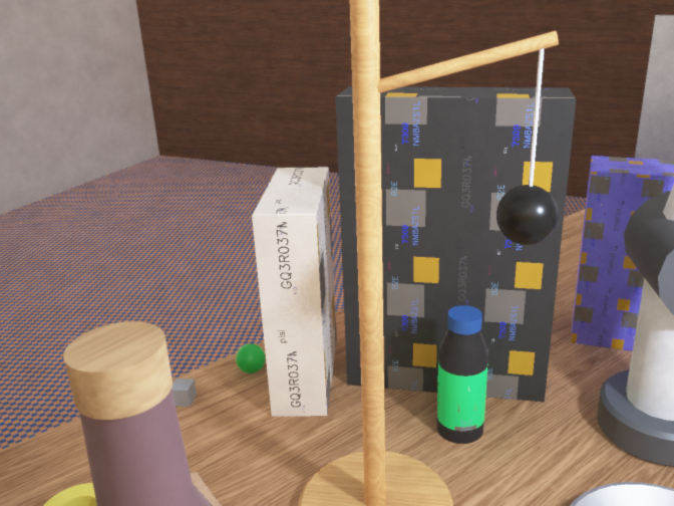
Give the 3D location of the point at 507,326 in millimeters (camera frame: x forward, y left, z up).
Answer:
(627, -167, -72)

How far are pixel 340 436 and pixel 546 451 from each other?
19.2 cm

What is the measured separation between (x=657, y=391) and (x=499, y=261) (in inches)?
7.01

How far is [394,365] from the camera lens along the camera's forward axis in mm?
673

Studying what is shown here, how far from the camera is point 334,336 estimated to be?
750 mm

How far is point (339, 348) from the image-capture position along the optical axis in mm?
765

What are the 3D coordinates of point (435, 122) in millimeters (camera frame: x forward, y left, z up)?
(564, -87, 114)

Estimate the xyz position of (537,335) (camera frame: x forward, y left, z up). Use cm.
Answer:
(62.3, -19.6, -8.1)

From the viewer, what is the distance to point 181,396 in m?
0.671

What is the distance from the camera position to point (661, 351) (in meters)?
0.544

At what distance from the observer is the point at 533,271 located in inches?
23.55

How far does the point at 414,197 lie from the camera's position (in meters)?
0.595

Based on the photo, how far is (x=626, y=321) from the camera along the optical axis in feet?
2.356

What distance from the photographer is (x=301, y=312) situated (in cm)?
60.3

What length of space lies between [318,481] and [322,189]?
10.54 inches

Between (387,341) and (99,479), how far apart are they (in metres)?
0.471
